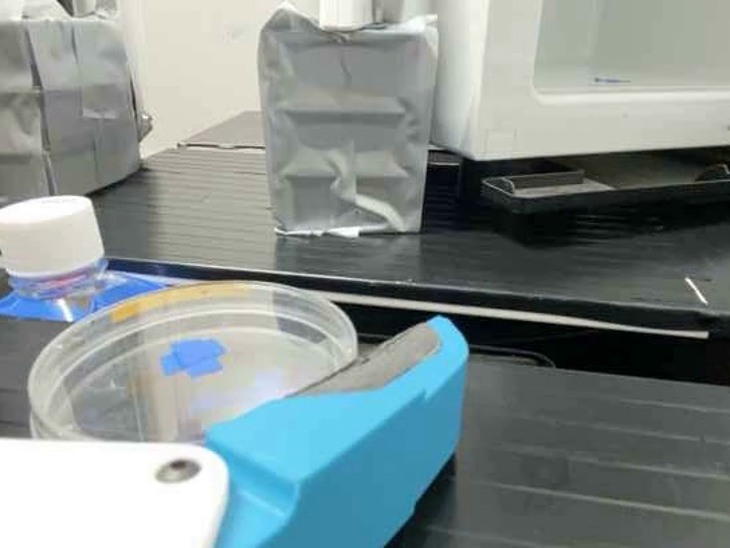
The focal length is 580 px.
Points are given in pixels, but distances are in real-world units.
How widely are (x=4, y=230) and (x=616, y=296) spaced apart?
0.267m

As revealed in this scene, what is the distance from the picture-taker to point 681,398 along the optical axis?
0.617ft

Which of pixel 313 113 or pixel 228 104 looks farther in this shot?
pixel 228 104

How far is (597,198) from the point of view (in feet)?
1.064

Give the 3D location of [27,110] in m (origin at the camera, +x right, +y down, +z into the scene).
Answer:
(-0.207, -0.101, 0.362)

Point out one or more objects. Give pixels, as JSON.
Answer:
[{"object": "clear lid", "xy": [248, 353]}]

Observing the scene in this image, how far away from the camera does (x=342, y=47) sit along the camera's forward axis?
305 millimetres

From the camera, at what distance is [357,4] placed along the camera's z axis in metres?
0.299

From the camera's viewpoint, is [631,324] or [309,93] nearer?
[631,324]

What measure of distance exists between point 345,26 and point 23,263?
0.187 metres

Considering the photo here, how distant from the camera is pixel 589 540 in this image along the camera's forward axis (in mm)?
139

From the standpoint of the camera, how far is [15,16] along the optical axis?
34.2 centimetres

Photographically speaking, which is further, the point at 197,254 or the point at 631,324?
the point at 197,254

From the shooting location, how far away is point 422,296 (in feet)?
0.925

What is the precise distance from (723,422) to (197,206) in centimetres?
32.8

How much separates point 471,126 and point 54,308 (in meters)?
0.232

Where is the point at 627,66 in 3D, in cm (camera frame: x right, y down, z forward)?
(26.3, -20.9, 58.6)

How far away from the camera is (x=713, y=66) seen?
0.496 metres
